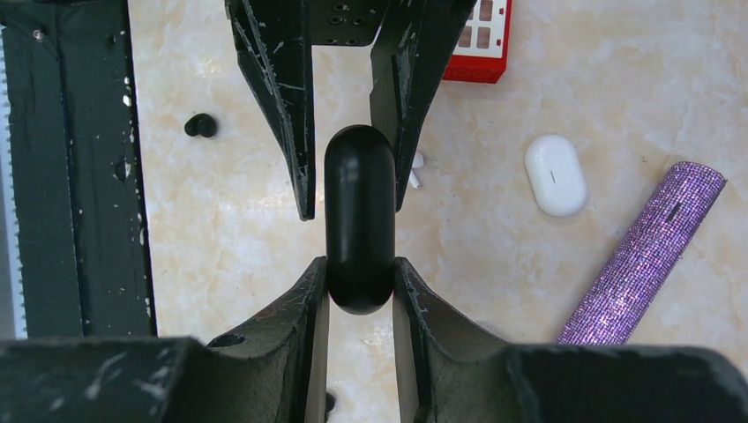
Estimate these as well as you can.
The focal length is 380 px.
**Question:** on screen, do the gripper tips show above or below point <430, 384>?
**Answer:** The gripper tips appear above point <430, 384> in the picture.

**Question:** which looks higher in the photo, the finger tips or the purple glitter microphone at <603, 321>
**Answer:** The finger tips are higher in the photo.

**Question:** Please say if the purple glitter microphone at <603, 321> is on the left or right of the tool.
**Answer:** From what I can see, right.

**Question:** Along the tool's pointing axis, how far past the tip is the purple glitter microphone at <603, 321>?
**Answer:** 0.040 m.

